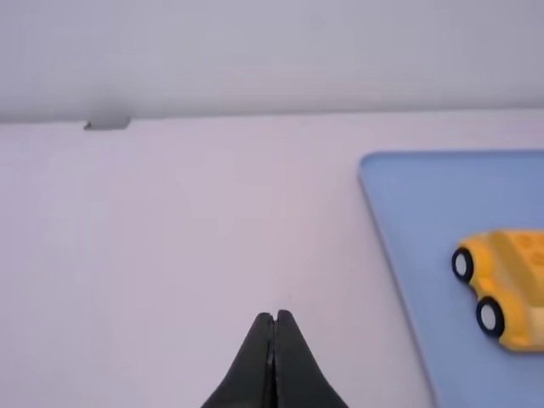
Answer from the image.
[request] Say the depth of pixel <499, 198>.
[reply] Its depth is about 0.368m.
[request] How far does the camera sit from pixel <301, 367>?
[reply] The depth is 0.063m.
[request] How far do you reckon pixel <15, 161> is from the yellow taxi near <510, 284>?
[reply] About 0.569m apart.
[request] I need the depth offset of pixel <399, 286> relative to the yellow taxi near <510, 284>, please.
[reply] By about 0.046m.
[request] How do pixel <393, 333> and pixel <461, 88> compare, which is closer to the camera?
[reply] The nearer one is pixel <393, 333>.
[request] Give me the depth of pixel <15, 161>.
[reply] That's 0.444m.
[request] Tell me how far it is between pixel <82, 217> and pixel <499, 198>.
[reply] They're about 0.459m apart.
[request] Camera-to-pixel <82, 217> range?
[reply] 0.358m or so.
